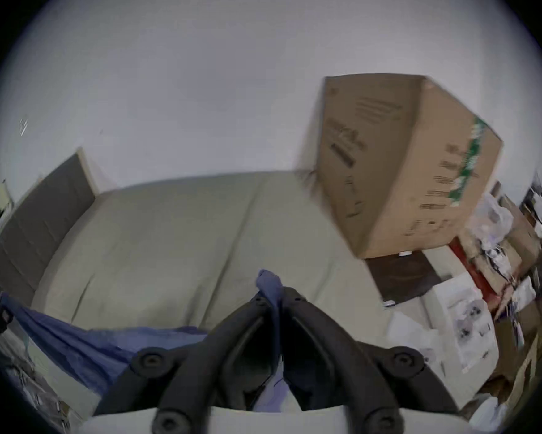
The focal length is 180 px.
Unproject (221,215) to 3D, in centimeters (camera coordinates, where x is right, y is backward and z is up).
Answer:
(-18.7, -64.2, 0.5)

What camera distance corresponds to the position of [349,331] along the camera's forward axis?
1.060 ft

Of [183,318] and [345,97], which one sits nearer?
[183,318]

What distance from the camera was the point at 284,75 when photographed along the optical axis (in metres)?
0.618

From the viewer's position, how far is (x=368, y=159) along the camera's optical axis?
0.412m

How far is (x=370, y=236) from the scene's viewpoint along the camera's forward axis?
0.430m

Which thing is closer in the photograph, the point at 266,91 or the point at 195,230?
the point at 195,230

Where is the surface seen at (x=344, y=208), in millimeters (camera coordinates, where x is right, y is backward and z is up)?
(256, -574, 29)

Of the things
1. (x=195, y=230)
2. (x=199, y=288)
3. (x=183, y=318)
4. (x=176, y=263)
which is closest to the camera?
(x=183, y=318)

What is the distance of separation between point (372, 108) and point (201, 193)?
734 millimetres

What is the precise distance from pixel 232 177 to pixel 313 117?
0.507 metres

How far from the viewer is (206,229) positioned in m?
0.584

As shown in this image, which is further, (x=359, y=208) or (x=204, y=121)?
(x=204, y=121)

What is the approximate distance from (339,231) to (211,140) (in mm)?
724

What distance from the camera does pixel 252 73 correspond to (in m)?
0.607

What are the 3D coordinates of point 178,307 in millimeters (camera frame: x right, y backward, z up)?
(-236, -370, -230)

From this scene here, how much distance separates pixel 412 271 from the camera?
42.7 centimetres

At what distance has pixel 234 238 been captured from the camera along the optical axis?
0.555 metres

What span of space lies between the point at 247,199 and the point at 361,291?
0.535m

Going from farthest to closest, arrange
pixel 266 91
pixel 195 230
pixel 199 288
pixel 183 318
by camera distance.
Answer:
pixel 266 91, pixel 195 230, pixel 199 288, pixel 183 318

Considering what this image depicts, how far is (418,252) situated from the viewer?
0.483 metres

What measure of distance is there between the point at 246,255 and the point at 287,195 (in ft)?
1.114

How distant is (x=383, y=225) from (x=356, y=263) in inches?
5.59
